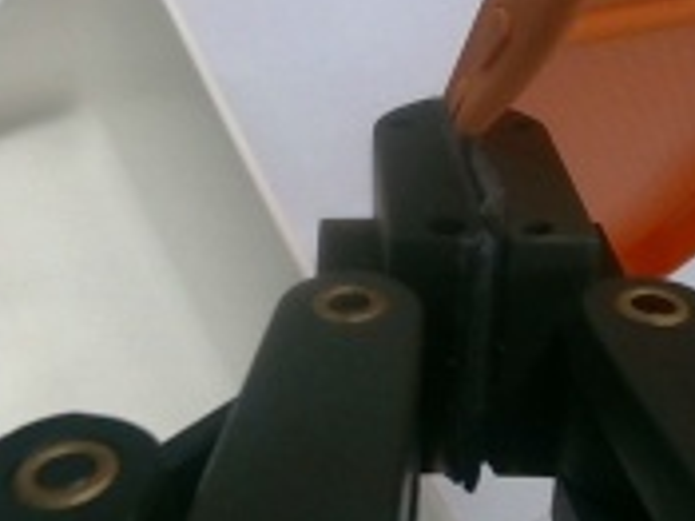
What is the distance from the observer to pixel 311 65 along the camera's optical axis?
13.43 inches

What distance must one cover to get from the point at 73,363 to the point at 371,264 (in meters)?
0.197

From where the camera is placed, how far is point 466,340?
3.62 inches

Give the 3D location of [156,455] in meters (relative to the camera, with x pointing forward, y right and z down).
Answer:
(0.067, -0.015, 0.015)

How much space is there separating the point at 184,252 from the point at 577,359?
0.227 m

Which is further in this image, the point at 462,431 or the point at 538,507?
the point at 538,507

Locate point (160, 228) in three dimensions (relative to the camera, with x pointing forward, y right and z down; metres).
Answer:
(0.295, -0.063, -0.011)

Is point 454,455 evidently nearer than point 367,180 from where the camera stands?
Yes

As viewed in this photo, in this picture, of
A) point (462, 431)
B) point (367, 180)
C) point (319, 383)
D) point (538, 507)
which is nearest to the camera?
point (319, 383)

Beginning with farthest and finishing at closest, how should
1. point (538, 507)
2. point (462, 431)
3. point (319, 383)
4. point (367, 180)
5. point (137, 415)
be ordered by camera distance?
point (367, 180)
point (538, 507)
point (137, 415)
point (462, 431)
point (319, 383)

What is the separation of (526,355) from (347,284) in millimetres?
21

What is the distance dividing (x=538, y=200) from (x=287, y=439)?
0.045 m

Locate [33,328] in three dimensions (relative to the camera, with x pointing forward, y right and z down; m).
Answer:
(0.271, -0.096, 0.021)

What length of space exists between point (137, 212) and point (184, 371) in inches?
2.26

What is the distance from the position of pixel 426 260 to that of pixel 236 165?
5.25 inches

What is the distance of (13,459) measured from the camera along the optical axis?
6.6cm

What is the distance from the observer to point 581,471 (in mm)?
85

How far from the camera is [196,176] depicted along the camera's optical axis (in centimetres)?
24.5

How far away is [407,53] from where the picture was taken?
35.8cm

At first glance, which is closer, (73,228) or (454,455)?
(454,455)

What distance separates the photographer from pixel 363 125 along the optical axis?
33.7 centimetres

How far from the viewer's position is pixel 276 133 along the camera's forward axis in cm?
32.4

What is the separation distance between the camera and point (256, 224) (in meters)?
0.219
